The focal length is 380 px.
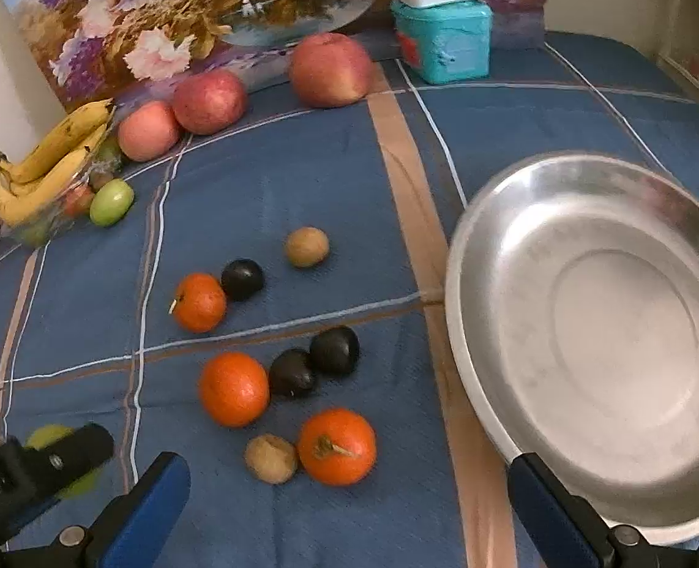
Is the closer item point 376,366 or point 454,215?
point 376,366

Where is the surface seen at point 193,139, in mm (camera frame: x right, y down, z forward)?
(-164, -162, 361)

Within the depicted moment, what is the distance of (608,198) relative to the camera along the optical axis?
0.21 m

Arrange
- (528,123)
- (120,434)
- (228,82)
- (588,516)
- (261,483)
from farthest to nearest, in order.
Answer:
1. (228,82)
2. (528,123)
3. (120,434)
4. (261,483)
5. (588,516)

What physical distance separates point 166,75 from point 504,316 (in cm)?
42.6

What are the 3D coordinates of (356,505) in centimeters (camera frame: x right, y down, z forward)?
(0.4, 10.5, 15.7)

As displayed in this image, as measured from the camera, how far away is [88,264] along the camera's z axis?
29.8cm

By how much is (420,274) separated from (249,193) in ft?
0.49

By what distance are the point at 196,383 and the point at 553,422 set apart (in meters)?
0.20

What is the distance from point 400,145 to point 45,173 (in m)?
0.41

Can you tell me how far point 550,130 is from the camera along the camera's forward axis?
0.851 ft

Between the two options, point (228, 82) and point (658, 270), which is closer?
point (658, 270)

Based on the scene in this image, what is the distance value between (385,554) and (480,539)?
4.6cm

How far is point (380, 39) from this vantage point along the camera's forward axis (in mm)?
353

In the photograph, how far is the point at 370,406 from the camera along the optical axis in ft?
0.60

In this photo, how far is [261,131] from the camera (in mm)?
329

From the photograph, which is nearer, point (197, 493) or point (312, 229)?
point (197, 493)

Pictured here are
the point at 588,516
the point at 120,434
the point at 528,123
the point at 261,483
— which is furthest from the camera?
the point at 528,123

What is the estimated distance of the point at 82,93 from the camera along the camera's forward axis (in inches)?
13.23

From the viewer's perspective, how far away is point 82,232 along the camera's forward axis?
1.085ft

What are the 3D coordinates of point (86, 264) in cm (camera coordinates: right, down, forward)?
(-25.2, -2.9, 29.9)

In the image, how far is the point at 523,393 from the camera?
0.556 feet
